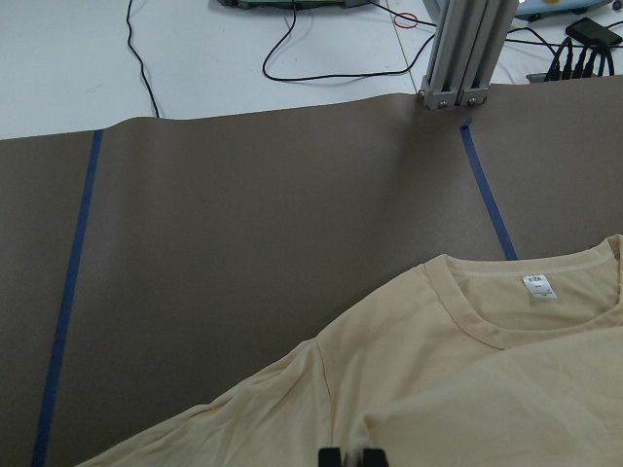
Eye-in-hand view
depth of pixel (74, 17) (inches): 31.5
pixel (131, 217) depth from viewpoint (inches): 17.4
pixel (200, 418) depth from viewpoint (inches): 13.3
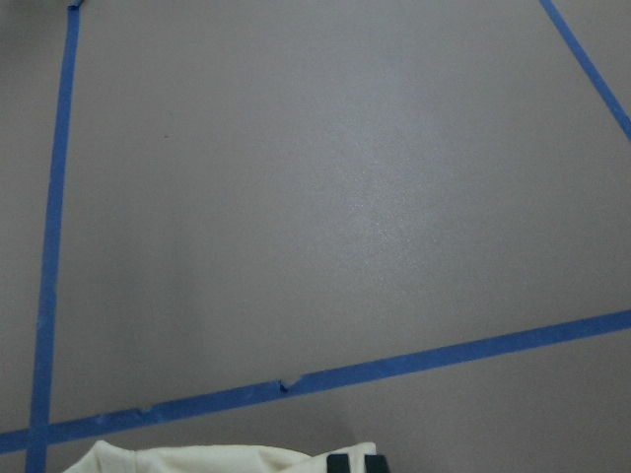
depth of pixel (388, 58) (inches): 14.2
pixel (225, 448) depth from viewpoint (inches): 8.9
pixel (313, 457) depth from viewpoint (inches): 8.8
